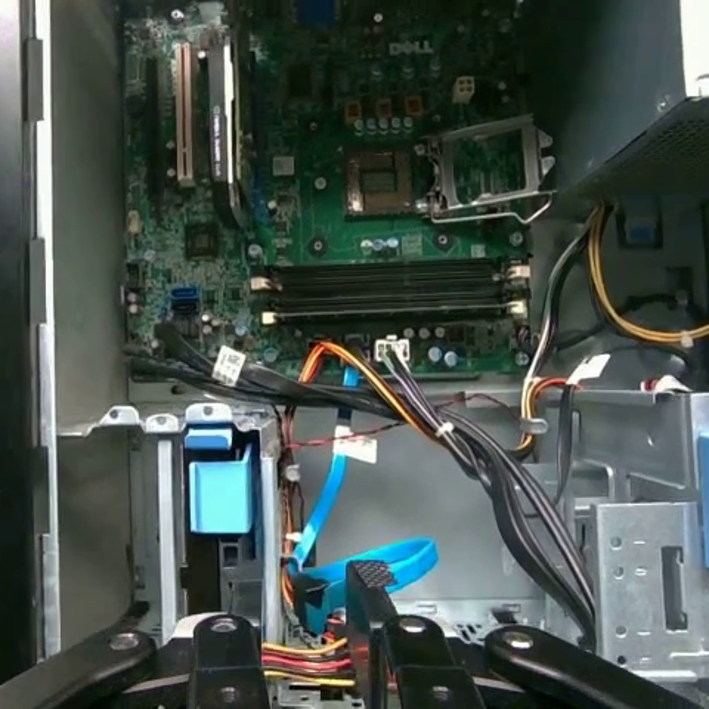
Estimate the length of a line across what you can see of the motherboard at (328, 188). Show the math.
Physical size: about 24.3 cm
Edge pixels: (127, 188), (538, 188)
Apparent size = 538 - 127 = 411 px
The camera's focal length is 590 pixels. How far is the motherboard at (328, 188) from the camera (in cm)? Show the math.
Depth = focal length * physical size / apparent size = 590 * 24.3 / 411 = 34.9 cm
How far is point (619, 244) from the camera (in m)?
0.352
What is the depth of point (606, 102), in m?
0.263
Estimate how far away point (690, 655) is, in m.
0.197
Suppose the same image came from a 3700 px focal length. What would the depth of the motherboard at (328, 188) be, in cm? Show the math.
Depth = focal length * physical size / apparent size = 3700 * 24.3 / 411 = 218.8 cm
